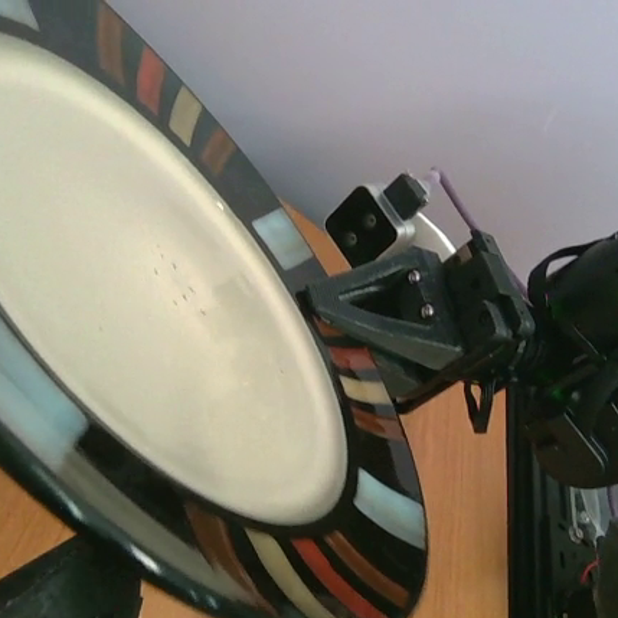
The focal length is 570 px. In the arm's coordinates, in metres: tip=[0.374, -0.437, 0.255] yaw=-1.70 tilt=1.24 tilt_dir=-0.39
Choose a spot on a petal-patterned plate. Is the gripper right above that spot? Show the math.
Petal-patterned plate: pixel (330, 576)
Going straight down, the gripper lands at: (285, 593)
Error right in the picture ≈ 0.022 m
Error up in the picture ≈ 0.012 m
Picture right, in the arm's axes = (cos(yaw), sin(yaw)) = (cos(-1.70), sin(-1.70)) = (-0.129, -0.992)
Picture up, in the arm's axes = (-sin(yaw), cos(yaw)) = (0.992, -0.129)
Move = error right × picture right + error up × picture up = 0.022 × (-0.129, -0.992) + 0.012 × (0.992, -0.129) = (0.009, -0.023) m
Target = tip + move = (0.374, -0.437) + (0.009, -0.023) = (0.383, -0.460) m
Distance to move = √(0.009² + (-0.023)²) = 0.025 m
Lined up (within 0.02 m)? 0.025 ≥ 0.02, so no
